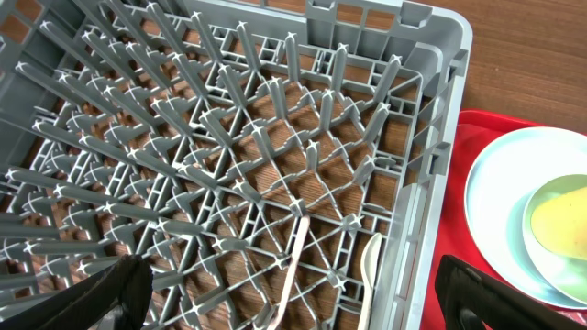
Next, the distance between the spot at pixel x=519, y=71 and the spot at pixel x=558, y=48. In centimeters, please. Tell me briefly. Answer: Looks like 6.2 cm.
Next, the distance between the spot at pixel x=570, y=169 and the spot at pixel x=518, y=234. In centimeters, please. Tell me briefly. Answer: Looks like 10.0 cm.
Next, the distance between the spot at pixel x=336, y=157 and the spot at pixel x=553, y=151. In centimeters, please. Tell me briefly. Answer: Looks like 24.6 cm.
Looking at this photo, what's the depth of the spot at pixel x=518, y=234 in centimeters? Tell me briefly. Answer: 31.5 cm.
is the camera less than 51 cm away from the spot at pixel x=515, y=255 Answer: yes
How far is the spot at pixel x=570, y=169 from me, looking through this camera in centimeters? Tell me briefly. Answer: The depth is 33.1 cm.
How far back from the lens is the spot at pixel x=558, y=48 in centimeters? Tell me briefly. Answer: It's 37.6 cm away.
